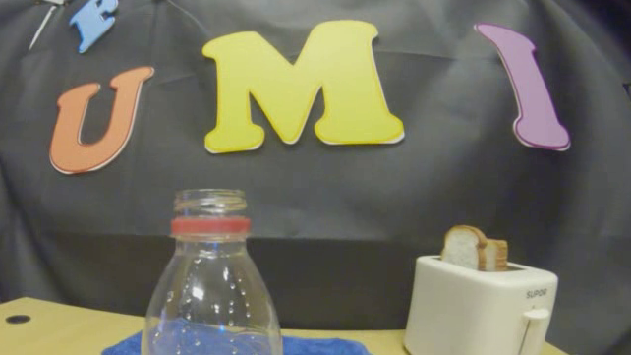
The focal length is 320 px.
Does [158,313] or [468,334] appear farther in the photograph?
[468,334]

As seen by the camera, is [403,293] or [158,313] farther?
[403,293]

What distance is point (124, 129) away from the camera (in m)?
0.615

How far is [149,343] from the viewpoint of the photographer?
0.085 metres

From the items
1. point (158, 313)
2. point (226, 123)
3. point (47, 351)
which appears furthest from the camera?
point (226, 123)

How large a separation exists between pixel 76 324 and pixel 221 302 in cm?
58.9

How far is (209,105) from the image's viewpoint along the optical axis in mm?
604

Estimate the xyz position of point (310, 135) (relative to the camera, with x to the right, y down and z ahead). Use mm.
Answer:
(-6, -85, 560)

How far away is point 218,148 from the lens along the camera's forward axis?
57.3 cm

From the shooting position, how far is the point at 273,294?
20.22 inches

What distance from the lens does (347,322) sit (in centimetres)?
50.7

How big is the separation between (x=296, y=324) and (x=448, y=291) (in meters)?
0.298

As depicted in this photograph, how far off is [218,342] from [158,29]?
89.8cm

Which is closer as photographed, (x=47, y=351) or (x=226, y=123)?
(x=47, y=351)

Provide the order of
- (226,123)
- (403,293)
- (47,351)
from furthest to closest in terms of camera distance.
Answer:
(226,123) > (403,293) > (47,351)

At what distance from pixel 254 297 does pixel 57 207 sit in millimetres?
767

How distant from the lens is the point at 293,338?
426 millimetres

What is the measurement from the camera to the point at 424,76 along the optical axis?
0.562 m

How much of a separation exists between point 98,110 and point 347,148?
61.0cm

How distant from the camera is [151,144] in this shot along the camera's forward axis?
0.592 meters

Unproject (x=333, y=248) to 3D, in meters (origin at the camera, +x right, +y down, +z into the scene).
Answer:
(0.033, 0.130, 0.511)

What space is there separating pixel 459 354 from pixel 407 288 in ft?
0.706

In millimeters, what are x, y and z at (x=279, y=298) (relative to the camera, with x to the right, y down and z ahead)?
(-57, 240, 513)
